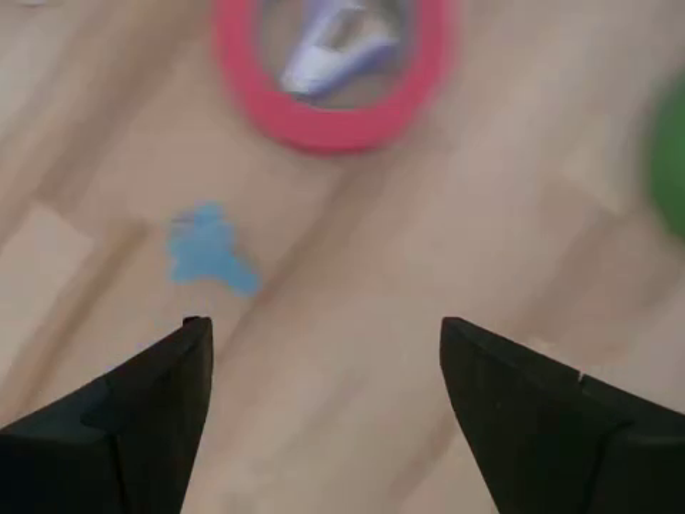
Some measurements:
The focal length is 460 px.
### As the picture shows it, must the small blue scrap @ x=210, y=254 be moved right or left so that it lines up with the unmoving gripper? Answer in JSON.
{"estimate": "right"}

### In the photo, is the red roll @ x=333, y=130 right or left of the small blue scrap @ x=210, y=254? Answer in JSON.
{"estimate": "right"}

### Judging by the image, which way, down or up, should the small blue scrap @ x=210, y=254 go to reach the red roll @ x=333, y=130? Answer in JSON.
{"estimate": "up"}

